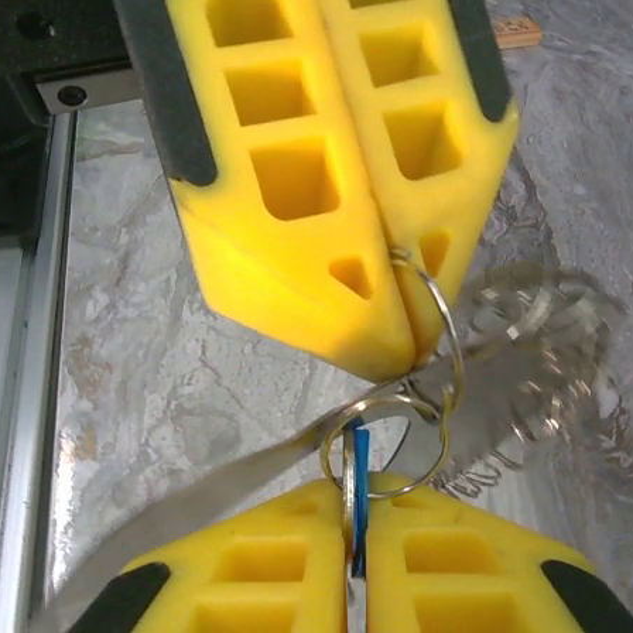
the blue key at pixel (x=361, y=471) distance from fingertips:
0.7 inches.
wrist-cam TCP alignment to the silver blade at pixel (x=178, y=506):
Left: 3.1 inches, down: 4.9 inches.
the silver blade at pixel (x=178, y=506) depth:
9.9 inches.
